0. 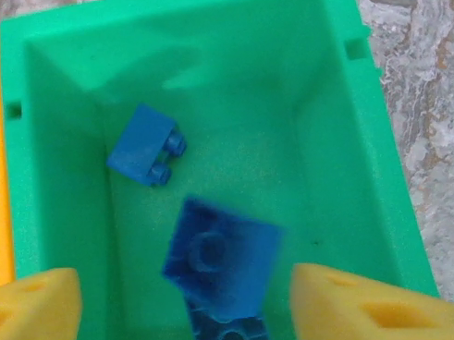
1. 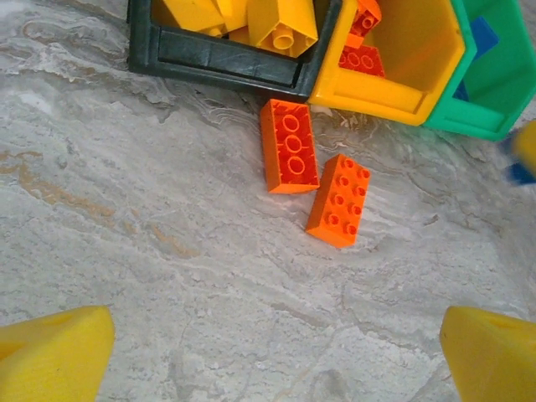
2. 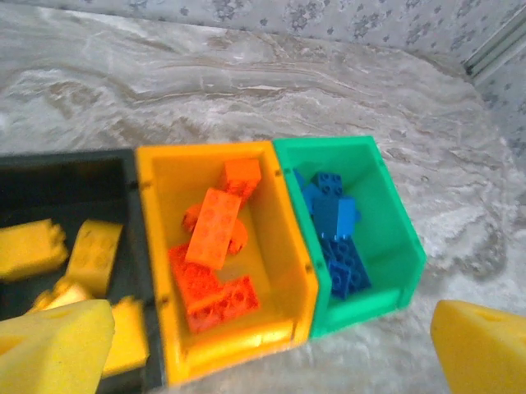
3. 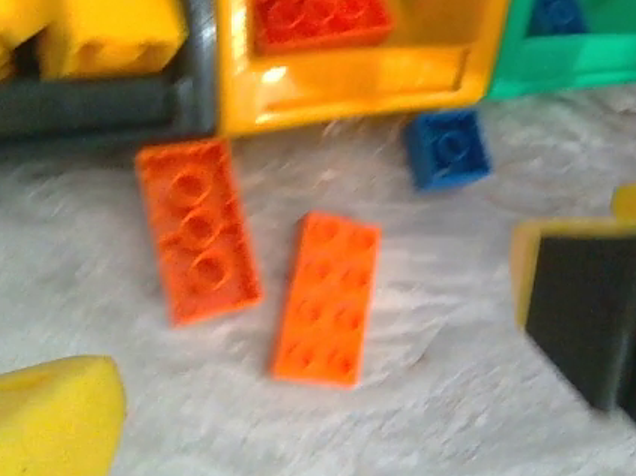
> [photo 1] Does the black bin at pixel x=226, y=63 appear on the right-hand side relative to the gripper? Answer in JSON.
{"estimate": false}
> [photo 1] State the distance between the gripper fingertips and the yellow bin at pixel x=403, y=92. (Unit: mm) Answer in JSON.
{"estimate_mm": 236}
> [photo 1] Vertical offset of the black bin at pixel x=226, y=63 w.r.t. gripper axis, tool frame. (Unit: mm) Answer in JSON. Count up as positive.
{"up_mm": 62}
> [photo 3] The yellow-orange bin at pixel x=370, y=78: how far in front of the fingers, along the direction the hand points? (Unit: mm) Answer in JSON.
{"estimate_mm": 162}
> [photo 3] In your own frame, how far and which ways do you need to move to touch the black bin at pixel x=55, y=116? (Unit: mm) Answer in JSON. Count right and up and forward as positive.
{"right_mm": -116, "up_mm": 6, "forward_mm": 108}
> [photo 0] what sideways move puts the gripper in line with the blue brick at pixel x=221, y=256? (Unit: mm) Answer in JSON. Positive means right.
{"right_mm": 16}
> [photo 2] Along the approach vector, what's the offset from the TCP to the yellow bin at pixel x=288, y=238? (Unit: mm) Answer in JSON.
{"estimate_mm": 166}
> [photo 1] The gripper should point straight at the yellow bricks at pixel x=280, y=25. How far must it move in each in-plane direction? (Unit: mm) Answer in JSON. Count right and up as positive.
{"right_mm": 2, "up_mm": 83}
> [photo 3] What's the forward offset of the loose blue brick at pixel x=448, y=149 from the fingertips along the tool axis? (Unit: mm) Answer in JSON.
{"estimate_mm": 182}
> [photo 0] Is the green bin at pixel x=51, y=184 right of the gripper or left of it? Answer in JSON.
{"estimate": "left"}
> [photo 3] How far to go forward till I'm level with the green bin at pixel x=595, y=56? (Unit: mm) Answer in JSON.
{"estimate_mm": 225}
